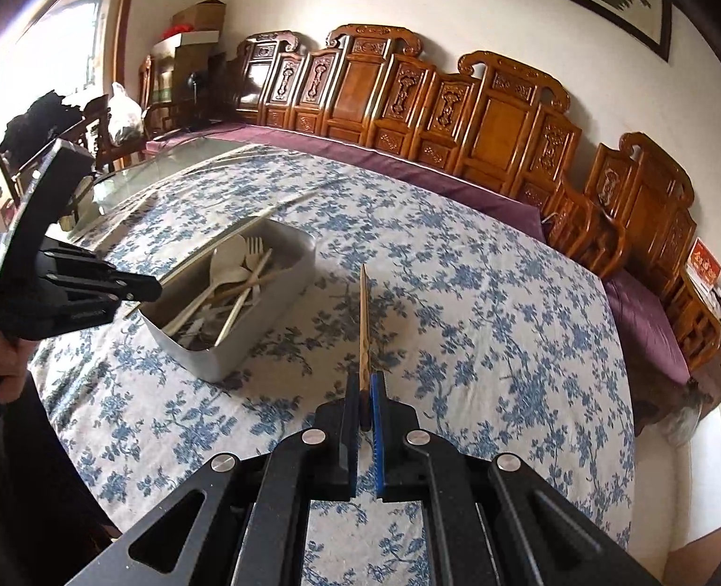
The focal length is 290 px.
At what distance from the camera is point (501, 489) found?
53 mm

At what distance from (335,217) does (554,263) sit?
0.48 m

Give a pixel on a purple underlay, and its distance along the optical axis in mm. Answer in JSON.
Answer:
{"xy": [474, 196], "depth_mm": 1000}

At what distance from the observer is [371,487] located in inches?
8.05

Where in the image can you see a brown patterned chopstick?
(363, 321)

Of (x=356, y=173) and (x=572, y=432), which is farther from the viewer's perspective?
(x=356, y=173)

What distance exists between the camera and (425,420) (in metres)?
0.26

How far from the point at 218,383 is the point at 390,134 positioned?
4.292 feet

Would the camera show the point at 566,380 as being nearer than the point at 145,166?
Yes

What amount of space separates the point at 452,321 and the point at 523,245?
34.5 cm

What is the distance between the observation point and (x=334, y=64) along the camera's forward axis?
3.807 ft

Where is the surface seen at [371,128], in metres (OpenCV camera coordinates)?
(0.048, -0.796, 1.237)

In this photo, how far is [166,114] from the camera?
1226 millimetres

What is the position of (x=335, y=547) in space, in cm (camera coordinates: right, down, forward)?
(-2.1, 19.8, 16.2)

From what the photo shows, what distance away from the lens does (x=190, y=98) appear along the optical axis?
1.25 meters

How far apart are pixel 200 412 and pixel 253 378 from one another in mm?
65

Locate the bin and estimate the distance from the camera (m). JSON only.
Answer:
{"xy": [254, 340], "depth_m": 0.284}

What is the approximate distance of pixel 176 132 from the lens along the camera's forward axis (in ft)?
4.15

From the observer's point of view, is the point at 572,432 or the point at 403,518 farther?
the point at 572,432

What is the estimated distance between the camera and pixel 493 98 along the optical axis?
0.96 metres
